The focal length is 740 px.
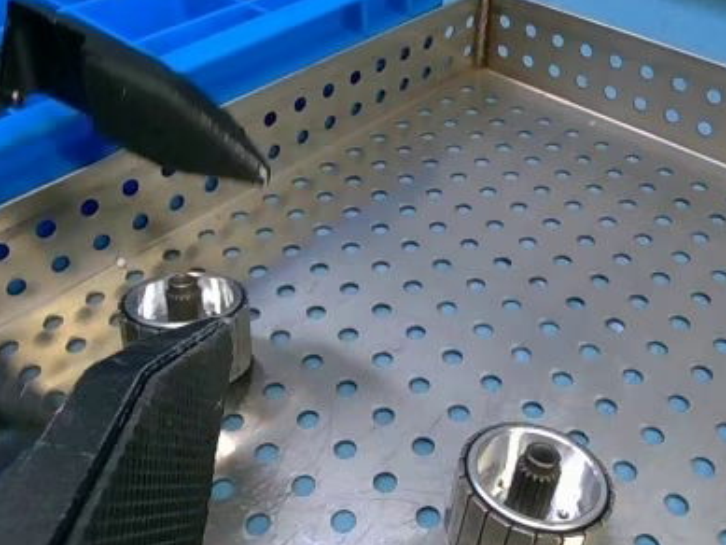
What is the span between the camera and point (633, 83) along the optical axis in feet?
1.00

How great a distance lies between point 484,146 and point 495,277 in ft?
0.27

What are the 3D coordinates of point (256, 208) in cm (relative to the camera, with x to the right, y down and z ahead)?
(-4.0, -2.4, 28.2)

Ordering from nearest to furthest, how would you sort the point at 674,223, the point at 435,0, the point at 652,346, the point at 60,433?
the point at 60,433
the point at 652,346
the point at 674,223
the point at 435,0

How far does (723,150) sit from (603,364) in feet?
0.42

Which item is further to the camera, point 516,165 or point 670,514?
point 516,165

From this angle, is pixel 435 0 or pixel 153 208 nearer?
pixel 153 208

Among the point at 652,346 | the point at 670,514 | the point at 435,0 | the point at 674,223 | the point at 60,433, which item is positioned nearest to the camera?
the point at 60,433

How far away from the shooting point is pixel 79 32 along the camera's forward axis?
187 mm

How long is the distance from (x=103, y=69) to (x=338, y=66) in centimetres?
12.4

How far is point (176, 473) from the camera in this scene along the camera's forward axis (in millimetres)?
80

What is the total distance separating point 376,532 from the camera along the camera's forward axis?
18.3cm

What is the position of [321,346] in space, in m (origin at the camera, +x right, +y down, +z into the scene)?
(-0.013, 0.023, 0.230)

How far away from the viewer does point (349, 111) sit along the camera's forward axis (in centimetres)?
31.0

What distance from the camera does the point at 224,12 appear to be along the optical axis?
12.61 inches

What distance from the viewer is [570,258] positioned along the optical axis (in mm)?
255

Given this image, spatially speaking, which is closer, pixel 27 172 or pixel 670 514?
pixel 670 514

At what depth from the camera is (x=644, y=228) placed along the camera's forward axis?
0.27 meters

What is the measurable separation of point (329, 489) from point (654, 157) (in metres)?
0.20

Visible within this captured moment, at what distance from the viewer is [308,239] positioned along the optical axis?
26.8 centimetres

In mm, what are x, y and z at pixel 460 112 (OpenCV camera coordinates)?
(44, -72, 331)

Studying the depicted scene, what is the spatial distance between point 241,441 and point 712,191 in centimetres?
20.1

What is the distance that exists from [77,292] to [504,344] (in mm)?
142
